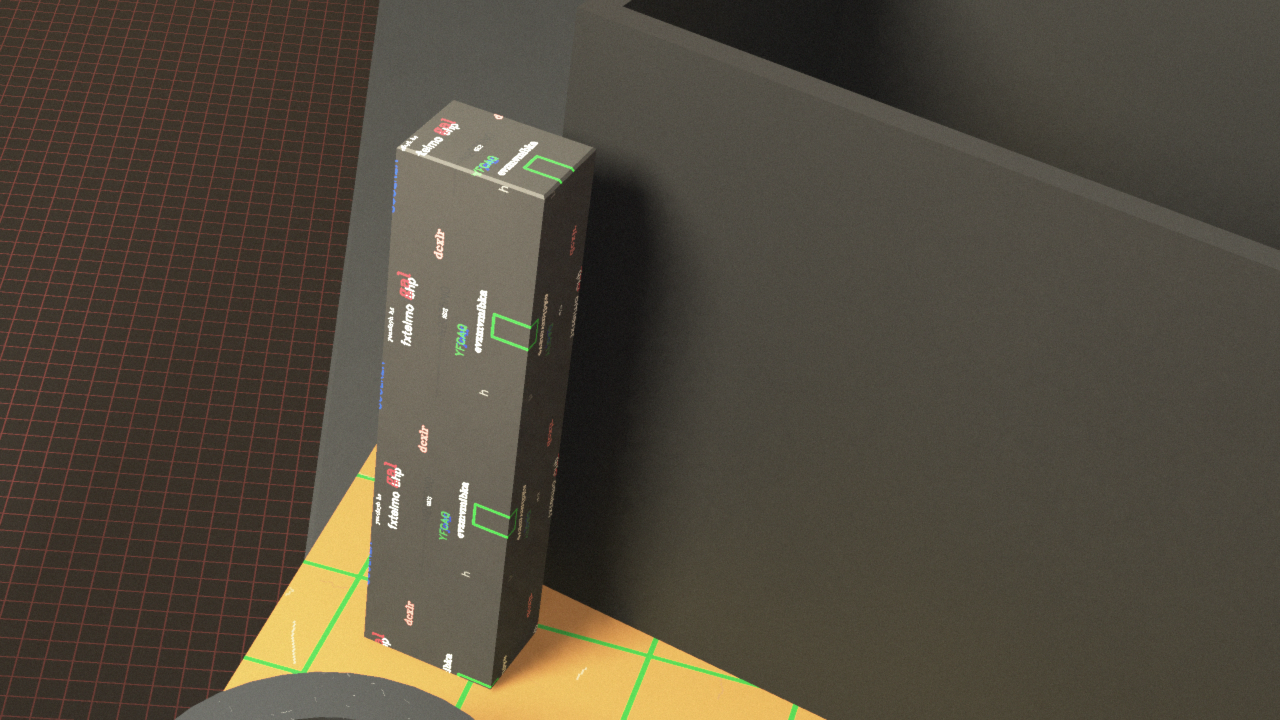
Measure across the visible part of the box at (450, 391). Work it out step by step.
Physical size ≈ 5.7 cm
Edges: (381, 383), (564, 406)
Apparent size = sqrt((564 - 381)^2 + (406 - 383)^2) = 184 px
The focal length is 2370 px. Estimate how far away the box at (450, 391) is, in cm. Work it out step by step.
Depth = focal length * physical size / apparent size = 2370 * 5.7 / 184 = 73.4 cm
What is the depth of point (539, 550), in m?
0.775
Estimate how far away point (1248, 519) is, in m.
0.667
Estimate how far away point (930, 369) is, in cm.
69.8
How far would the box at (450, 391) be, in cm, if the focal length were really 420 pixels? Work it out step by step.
Depth = focal length * physical size / apparent size = 420 * 5.7 / 184 = 13.0 cm
